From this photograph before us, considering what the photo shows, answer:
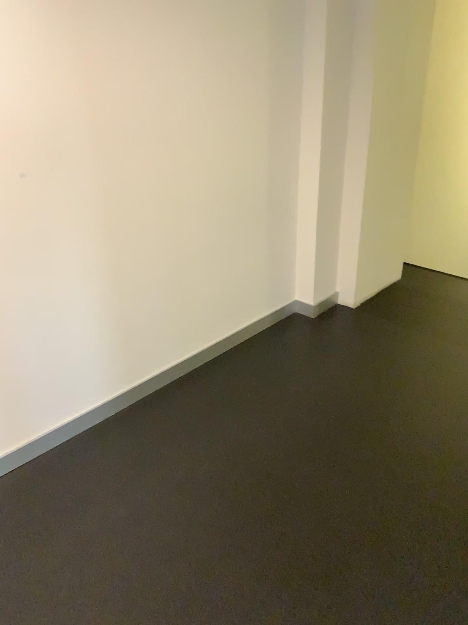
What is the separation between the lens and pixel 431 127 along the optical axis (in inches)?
147

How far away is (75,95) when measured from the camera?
176cm

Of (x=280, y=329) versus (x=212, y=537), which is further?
(x=280, y=329)

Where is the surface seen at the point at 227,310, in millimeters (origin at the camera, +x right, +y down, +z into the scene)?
(-43, -3, 2682)

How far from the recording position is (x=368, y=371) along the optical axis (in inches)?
101

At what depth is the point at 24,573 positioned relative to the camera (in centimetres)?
160

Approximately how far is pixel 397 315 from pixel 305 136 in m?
1.18

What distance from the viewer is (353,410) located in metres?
2.29

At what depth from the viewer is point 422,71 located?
285 cm

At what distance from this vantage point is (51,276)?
1.89m

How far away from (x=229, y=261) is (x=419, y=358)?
1085 millimetres

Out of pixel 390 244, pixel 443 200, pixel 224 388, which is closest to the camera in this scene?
pixel 224 388

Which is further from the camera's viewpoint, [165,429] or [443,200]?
[443,200]

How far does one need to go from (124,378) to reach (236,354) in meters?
0.66

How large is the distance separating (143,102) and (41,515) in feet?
5.04

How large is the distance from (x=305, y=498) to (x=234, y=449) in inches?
14.2

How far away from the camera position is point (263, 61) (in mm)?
2336

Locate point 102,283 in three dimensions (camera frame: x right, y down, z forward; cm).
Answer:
(-53, -11, 207)

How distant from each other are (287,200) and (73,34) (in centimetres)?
135

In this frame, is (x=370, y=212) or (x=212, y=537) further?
(x=370, y=212)

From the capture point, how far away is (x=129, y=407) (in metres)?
2.33

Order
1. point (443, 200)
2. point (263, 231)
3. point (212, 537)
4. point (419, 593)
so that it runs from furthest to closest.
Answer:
point (443, 200)
point (263, 231)
point (212, 537)
point (419, 593)

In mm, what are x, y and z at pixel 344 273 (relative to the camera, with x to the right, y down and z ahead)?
(638, -218, 3047)
